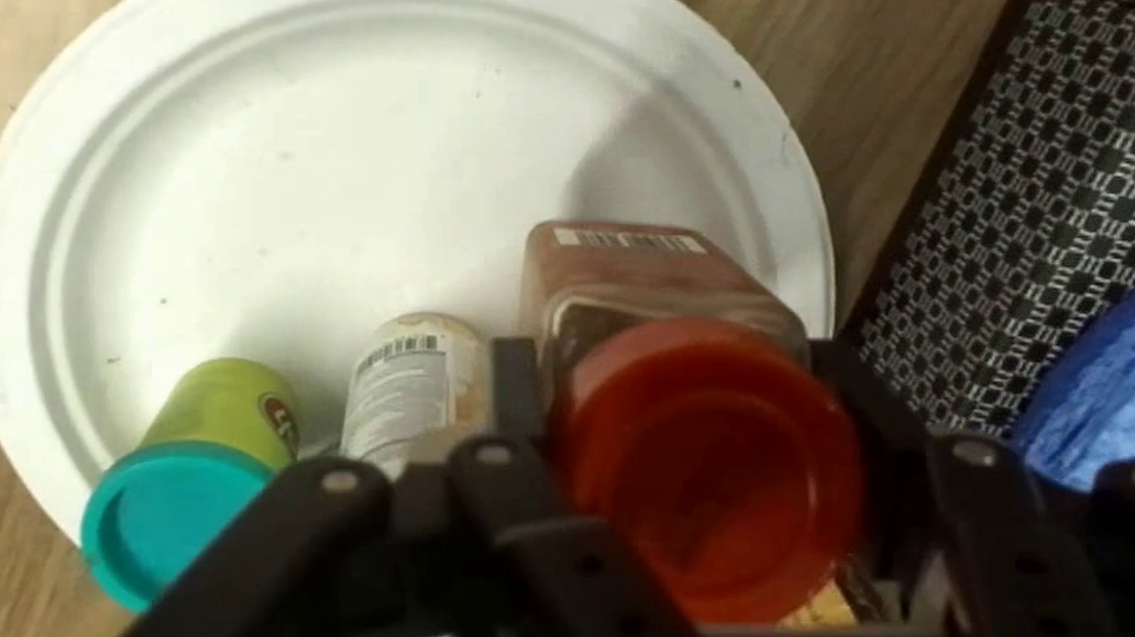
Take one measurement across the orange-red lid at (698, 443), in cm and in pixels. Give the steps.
Actual size ≈ 4.4 cm
Endpoints: (600, 347), (830, 574)
Size in pixels = √((830 - 600)² + (574 - 347)²) = 323 px
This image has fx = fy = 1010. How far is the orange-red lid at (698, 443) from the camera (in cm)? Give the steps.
Distance = focal length · actual size / size in pixels = 1010 · 4.4 / 323 = 13.8 cm
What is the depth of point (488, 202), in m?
0.261
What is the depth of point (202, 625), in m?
0.094
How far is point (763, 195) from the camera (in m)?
0.245
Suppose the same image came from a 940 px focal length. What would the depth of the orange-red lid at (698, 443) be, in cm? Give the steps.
Distance = focal length · actual size / size in pixels = 940 · 4.4 / 323 = 12.8 cm
